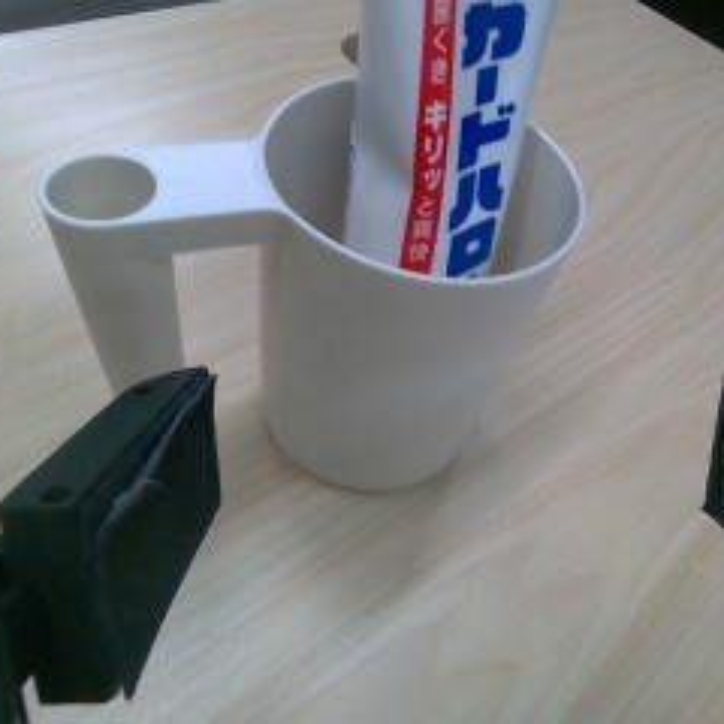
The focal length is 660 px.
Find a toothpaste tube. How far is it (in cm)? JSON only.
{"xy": [450, 52], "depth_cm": 13.1}
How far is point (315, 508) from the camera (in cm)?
19.6
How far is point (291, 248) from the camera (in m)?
0.134
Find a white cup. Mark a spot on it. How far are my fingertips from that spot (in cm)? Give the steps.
Where the fingertips would meet: pixel (457, 405), depth ≈ 11.4 cm
White cup: pixel (384, 339), depth ≈ 14.1 cm
Forward = object depth - fingertip depth = 14.1 - 11.4 = 2.7 cm
Right of the fingertips ≈ -1.3 cm
Down from the fingertips ≈ -1.2 cm
Total distance = √(forward² + right² + down²) = √(2.7² + (-1.3)² + (-1.2)²) = 3.2 cm
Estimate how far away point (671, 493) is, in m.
0.224
